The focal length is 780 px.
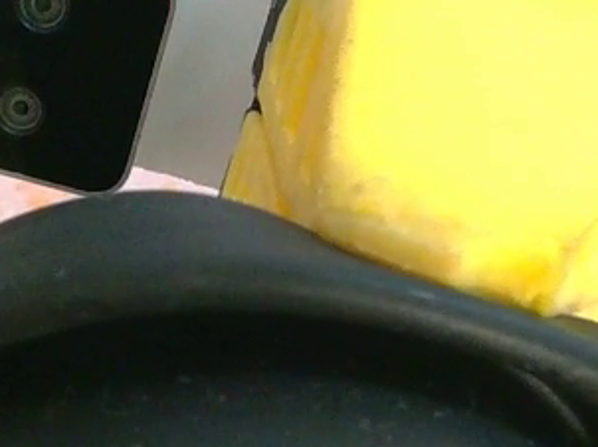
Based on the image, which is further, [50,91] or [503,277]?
[50,91]

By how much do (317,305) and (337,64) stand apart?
0.023 m

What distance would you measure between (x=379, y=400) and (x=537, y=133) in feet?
0.078

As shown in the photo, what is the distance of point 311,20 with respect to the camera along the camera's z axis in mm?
80

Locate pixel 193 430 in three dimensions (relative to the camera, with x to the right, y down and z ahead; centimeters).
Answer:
(-0.6, 1.2, 4.3)

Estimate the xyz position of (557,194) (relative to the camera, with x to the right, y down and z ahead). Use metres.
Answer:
(0.018, -0.002, 0.057)

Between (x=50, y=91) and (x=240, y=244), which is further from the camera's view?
(x=50, y=91)

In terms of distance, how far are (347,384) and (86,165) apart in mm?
102

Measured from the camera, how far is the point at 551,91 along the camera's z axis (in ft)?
0.201

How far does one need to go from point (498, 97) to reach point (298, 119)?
1.7cm

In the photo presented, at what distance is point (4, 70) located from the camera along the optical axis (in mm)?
134

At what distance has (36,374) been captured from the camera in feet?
0.163

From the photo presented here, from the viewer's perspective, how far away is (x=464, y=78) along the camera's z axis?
61 mm

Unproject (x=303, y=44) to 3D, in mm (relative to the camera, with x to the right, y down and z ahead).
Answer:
(0, -18, 80)

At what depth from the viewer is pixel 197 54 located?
145mm

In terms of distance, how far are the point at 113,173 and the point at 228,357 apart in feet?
0.326

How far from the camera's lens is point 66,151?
0.457 feet

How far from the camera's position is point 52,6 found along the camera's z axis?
13.2 cm

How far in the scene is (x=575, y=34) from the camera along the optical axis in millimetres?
64

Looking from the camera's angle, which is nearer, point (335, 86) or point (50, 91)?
point (335, 86)

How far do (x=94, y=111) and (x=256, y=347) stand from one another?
0.322ft
